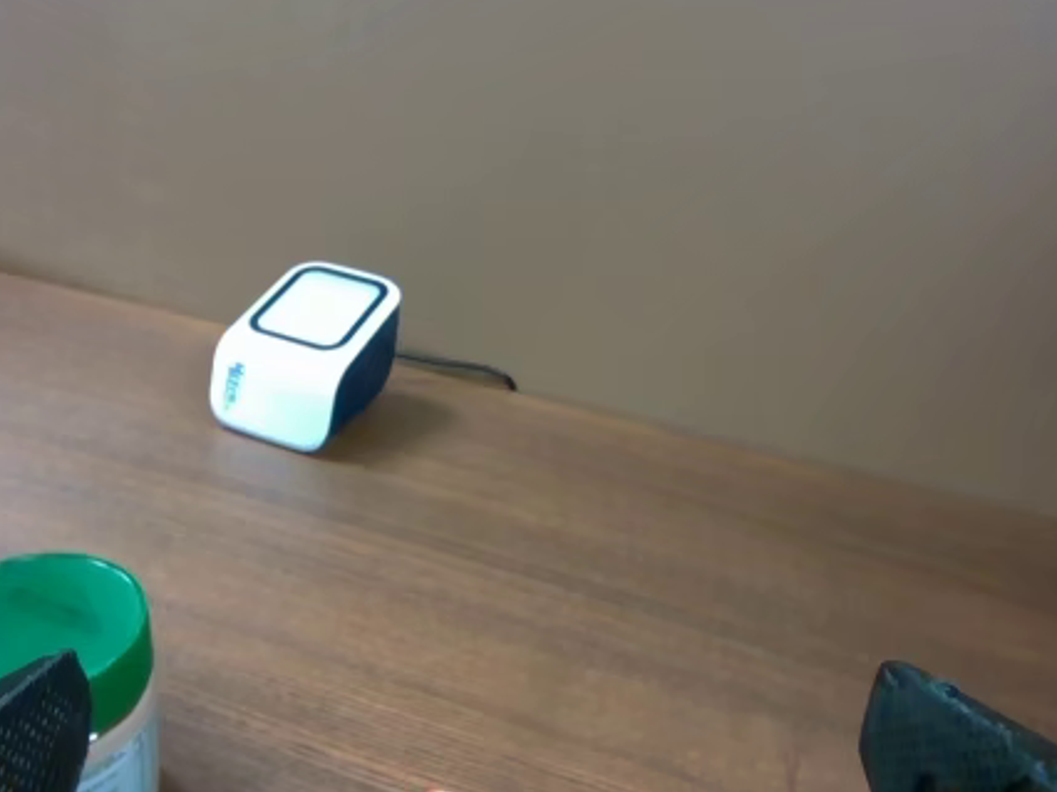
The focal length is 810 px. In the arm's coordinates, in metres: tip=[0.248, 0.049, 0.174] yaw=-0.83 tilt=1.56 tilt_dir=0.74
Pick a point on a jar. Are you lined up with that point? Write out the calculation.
Jar: pixel (40, 604)
Spot straight below the gripper: below the picture
Gap right in the picture ≈ -0.121 m
Gap up in the picture ≈ 0.126 m
Picture right, in the arm's axes = (cos(yaw), sin(yaw)) = (cos(-0.83), sin(-0.83)) = (0.675, -0.738)
Picture up, in the arm's axes = (-sin(yaw), cos(yaw)) = (0.738, 0.675)
Move = gap right × picture right + gap up × picture up = -0.121 × (0.675, -0.738) + 0.126 × (0.738, 0.675) = (0.011, 0.174) m
New position = tip + move = (0.248, 0.049) + (0.011, 0.174) = (0.259, 0.223) m
Distance to move = √(0.011² + 0.174²) = 0.174 m
Lined up (within 0.02 m)? 0.174 ≥ 0.02, so no
